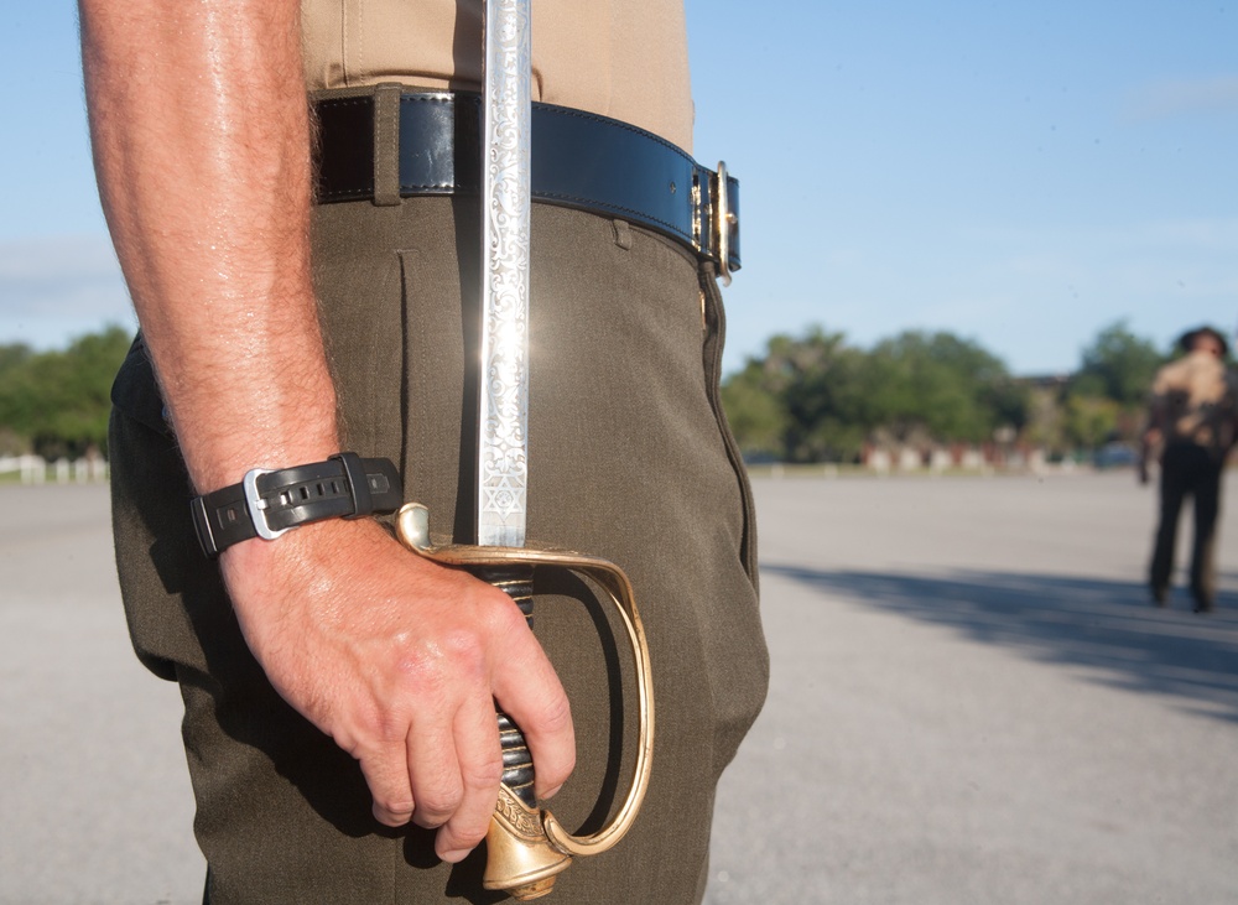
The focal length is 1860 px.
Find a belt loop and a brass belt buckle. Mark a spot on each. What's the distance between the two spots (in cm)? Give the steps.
Belt loop: pixel (386, 144), depth ≈ 76.7 cm
Brass belt buckle: pixel (723, 222), depth ≈ 90.1 cm
Offset across the image ≈ 14.8 cm
Depth offset = 90.1 − 76.7 = 13.4 cm
Total distance = √(offset across the image² + depth offset²) = √(14.8² + 13.4²) = 20.0 cm
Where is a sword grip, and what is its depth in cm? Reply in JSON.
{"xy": [508, 724], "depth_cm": 72.1}
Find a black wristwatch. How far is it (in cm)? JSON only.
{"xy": [294, 500], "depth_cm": 70.8}
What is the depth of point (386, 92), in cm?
76.7
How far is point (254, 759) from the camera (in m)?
0.76
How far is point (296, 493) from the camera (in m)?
0.71
